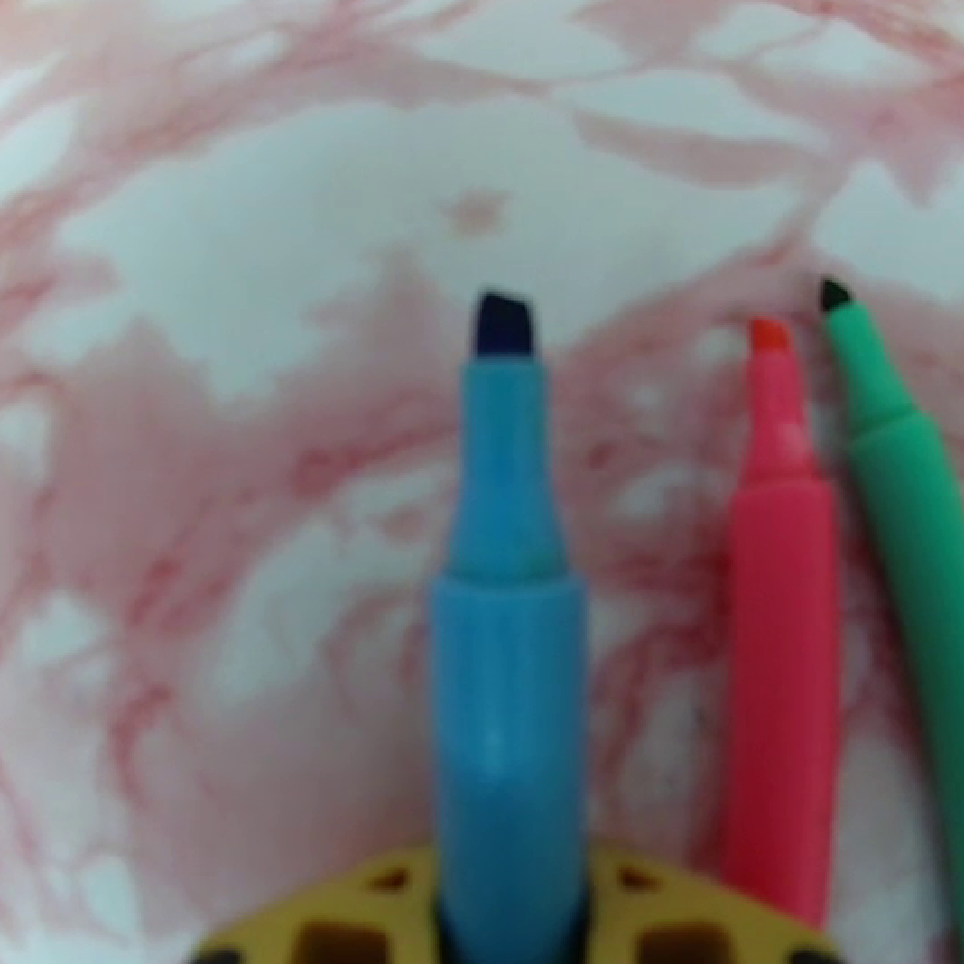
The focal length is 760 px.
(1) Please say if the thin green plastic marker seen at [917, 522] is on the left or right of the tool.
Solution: For the thin green plastic marker seen at [917, 522], it's right.
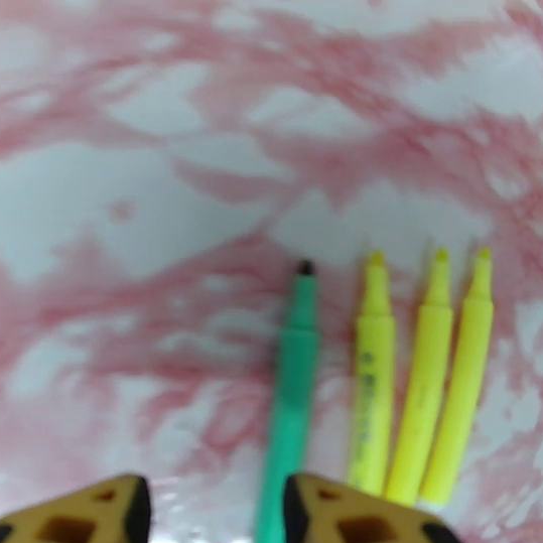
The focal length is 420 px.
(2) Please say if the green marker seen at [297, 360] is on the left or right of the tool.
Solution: For the green marker seen at [297, 360], it's right.
